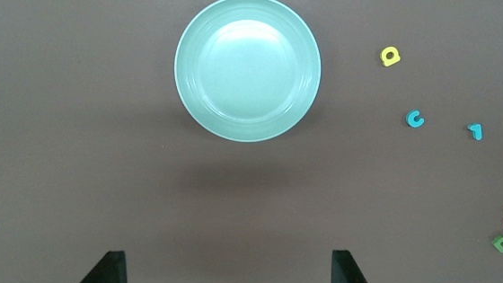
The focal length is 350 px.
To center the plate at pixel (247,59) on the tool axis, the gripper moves 0.4 centimeters to the right and 12.6 centimeters up.
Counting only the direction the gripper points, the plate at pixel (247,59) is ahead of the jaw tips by 33.6 centimeters.
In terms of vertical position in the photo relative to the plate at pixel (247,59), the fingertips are further down.
